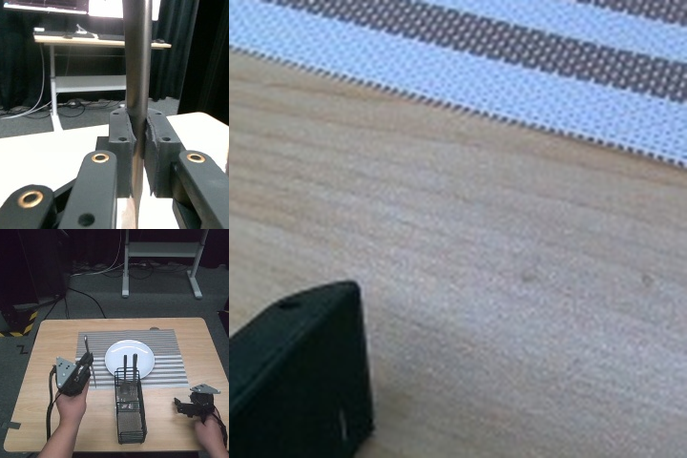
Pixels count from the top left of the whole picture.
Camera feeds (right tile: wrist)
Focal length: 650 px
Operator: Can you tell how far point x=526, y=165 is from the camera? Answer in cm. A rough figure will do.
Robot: Estimated at 12 centimeters.
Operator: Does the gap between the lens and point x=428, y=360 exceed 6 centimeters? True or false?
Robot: True
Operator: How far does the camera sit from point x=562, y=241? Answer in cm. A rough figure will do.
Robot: Close to 11 centimeters.
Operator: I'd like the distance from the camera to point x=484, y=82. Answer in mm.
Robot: Looks like 137 millimeters.
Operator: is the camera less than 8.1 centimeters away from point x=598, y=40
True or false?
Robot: False
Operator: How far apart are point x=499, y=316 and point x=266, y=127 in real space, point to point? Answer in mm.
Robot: Straight line: 63 millimeters.
